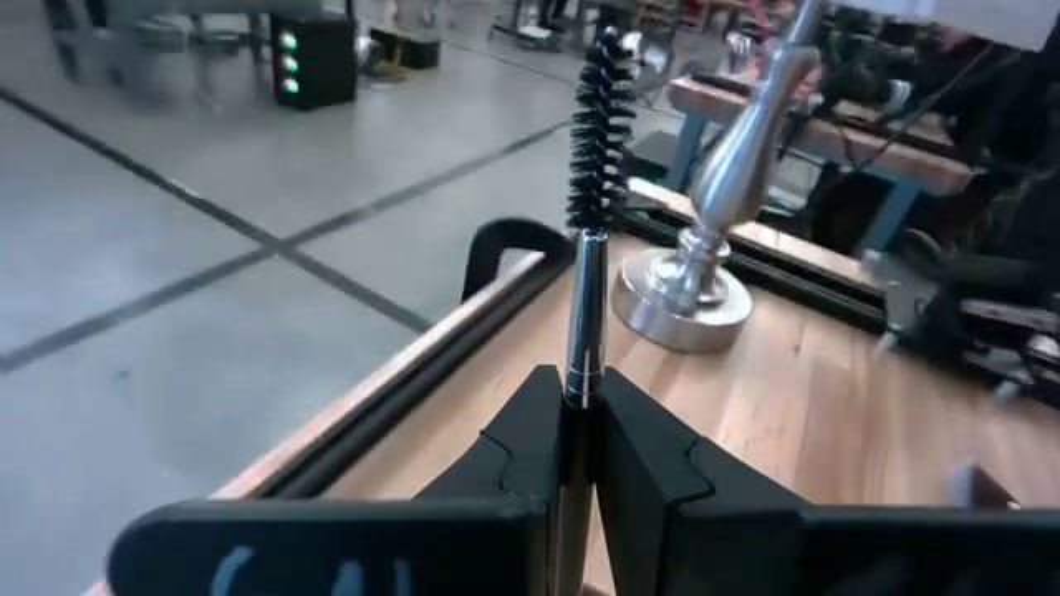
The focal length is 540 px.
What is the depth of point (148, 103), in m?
2.812
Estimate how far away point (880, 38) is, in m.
1.279
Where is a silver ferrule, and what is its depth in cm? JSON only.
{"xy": [590, 282], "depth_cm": 9.0}
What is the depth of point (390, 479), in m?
0.316
